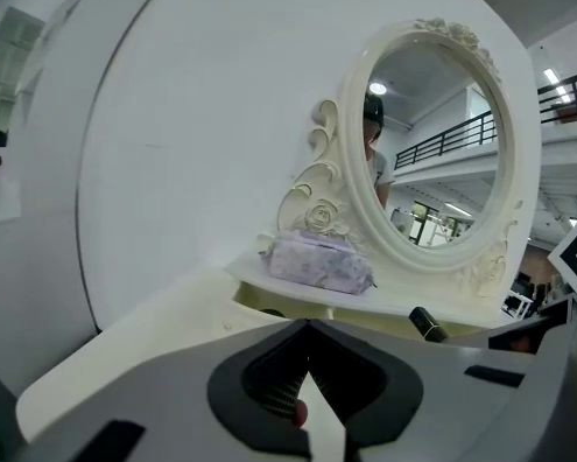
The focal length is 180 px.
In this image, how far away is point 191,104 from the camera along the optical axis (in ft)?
1.20

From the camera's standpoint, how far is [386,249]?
32.5 centimetres

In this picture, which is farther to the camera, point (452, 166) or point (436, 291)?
point (452, 166)

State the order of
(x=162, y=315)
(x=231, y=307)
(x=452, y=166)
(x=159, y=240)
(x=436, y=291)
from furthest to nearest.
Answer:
1. (x=452, y=166)
2. (x=159, y=240)
3. (x=436, y=291)
4. (x=162, y=315)
5. (x=231, y=307)

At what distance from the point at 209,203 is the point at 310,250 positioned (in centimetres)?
28.9

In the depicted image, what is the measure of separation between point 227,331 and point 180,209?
0.34m

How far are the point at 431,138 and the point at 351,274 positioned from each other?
233.25 inches

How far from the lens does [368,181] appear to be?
1.006 ft

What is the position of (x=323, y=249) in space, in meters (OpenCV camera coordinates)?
(0.049, 0.026, 0.244)

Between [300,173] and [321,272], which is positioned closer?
[321,272]

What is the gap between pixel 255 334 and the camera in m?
0.09

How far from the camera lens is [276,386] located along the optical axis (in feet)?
0.23

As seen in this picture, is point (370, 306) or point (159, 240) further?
point (159, 240)

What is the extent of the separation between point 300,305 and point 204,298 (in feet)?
0.57

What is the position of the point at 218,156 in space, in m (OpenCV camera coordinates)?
(-0.163, -0.171, 0.383)

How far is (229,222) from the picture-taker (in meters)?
0.41

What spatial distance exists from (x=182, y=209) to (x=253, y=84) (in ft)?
1.13

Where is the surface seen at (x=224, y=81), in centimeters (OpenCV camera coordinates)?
(-16.2, -36.1, 34.6)

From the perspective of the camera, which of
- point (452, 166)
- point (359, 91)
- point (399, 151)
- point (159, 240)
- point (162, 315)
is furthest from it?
point (399, 151)

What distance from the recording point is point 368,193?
309 millimetres

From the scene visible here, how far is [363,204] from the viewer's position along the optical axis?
0.32 m

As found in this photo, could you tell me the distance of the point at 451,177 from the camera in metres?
2.92

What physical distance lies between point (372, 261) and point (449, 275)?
0.22 m
